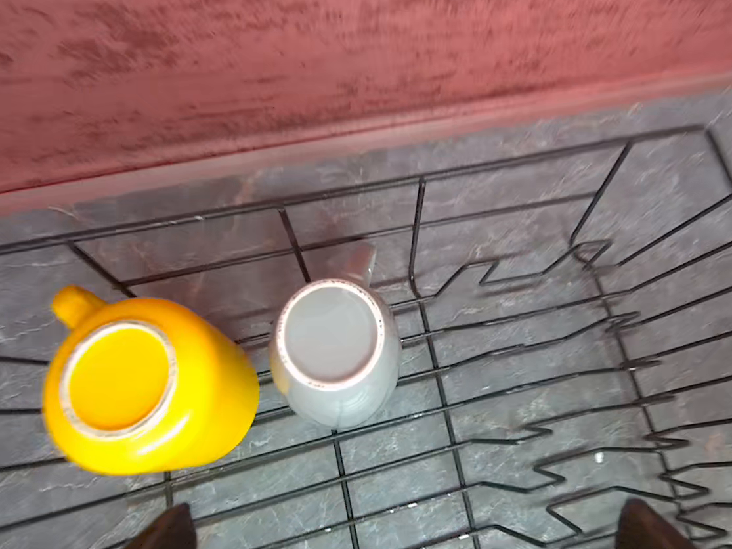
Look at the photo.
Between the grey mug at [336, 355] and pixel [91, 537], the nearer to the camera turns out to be the grey mug at [336, 355].
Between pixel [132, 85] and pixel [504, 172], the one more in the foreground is pixel [132, 85].
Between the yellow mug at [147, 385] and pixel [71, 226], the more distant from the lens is pixel [71, 226].
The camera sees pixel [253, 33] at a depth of 30 cm.
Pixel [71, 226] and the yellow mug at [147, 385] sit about 22 cm from each other.
